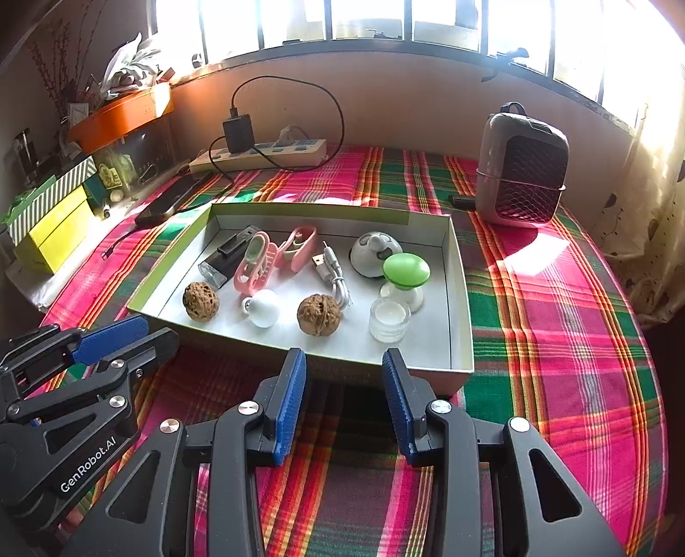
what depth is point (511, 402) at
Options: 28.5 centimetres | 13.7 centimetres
13.7 centimetres
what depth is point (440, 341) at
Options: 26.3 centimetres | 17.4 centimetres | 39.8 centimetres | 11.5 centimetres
17.4 centimetres
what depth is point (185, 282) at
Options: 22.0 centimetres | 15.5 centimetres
22.0 centimetres
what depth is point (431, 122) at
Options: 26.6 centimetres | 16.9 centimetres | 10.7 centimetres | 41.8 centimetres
41.8 centimetres
